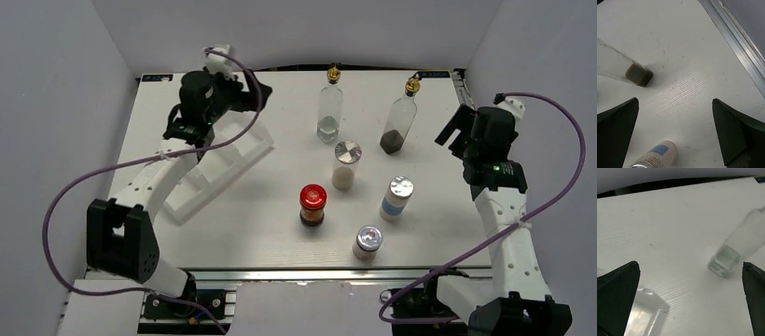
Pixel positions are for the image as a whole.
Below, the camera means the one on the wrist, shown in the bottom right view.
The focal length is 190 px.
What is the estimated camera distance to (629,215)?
1.594 feet

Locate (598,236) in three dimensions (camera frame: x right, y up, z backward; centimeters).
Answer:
(-18.9, 3.5, -44.0)

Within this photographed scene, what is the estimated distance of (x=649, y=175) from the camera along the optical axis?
1.782ft

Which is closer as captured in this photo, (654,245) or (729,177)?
(654,245)

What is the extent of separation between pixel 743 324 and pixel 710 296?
0.097 m

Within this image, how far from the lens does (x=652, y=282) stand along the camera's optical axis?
419 millimetres

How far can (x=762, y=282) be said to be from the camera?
0.099 m

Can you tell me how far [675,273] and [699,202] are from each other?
0.244 metres

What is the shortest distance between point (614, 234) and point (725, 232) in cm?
29.9

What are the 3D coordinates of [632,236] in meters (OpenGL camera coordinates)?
(-0.117, 0.037, -0.459)

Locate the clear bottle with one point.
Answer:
(748,236)

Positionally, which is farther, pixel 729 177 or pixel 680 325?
pixel 729 177

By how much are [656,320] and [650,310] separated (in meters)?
0.023

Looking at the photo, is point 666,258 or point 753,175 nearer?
point 666,258

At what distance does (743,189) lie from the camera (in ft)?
2.093

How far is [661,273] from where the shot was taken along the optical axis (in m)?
0.433

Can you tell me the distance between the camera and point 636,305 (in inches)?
15.26

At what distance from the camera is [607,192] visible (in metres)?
0.529
